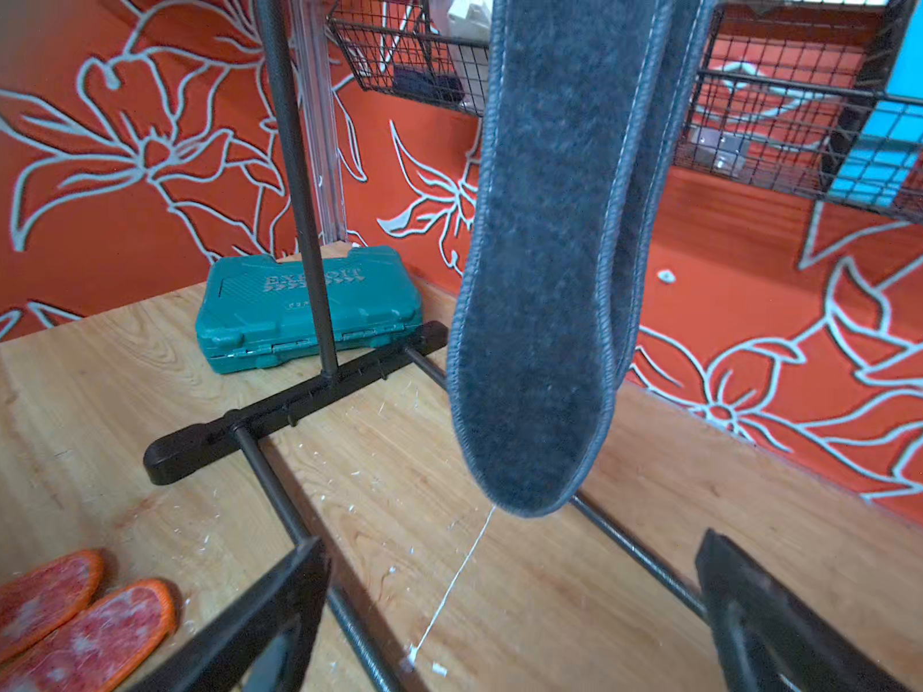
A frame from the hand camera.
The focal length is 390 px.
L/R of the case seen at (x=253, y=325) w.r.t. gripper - left
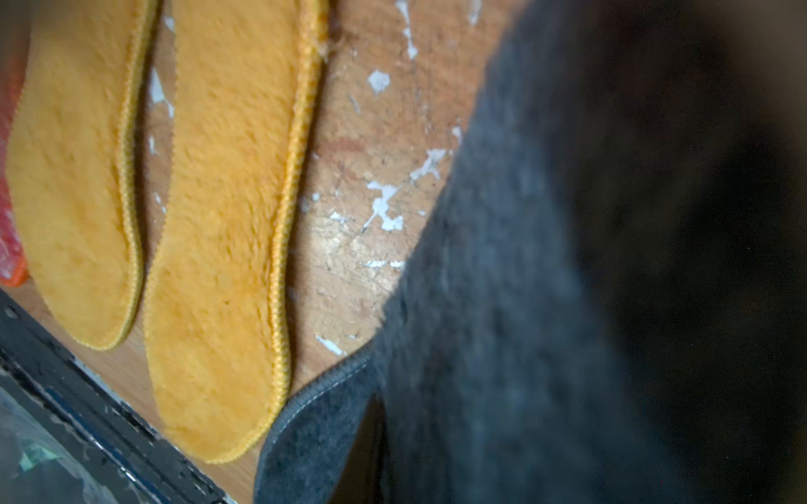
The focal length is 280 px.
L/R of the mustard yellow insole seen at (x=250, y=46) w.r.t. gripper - left
